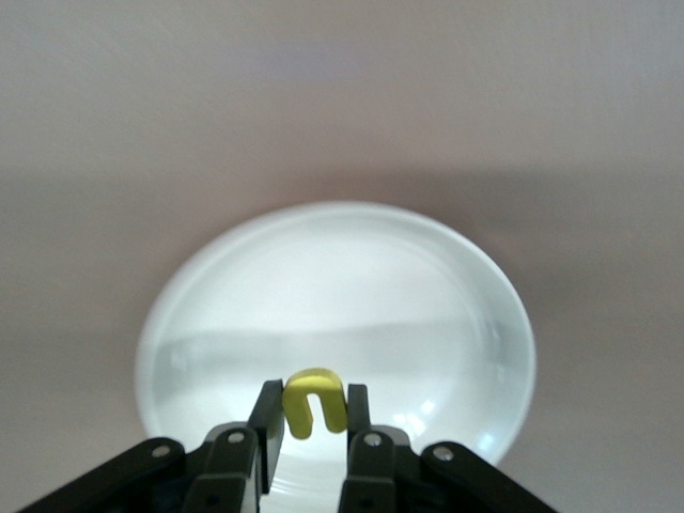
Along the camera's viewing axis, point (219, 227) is 20.1 cm out.
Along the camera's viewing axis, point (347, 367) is 22.4 cm out.
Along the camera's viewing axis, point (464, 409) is 23.5 cm out.
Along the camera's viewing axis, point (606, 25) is 18.2 cm out.
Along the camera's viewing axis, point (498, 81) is 18.7 cm out.
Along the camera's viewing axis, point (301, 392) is 14.9 cm out.
